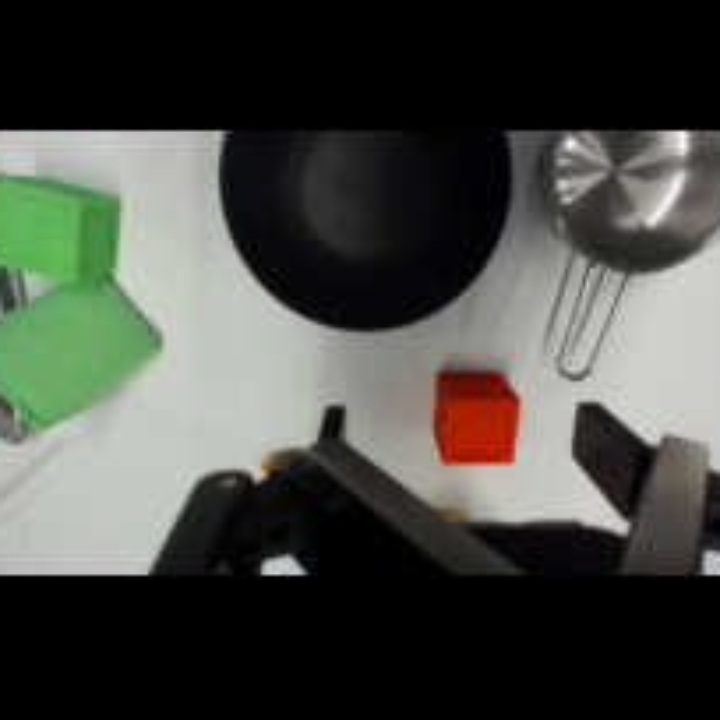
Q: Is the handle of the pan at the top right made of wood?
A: No, it's metal wire
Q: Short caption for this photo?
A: Robot gripper above a tabletop with cookware and blocks
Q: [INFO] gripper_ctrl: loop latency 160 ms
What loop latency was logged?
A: 160 ms
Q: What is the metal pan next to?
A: The round black bowl or pan
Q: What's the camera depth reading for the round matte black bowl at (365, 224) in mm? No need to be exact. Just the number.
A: 318
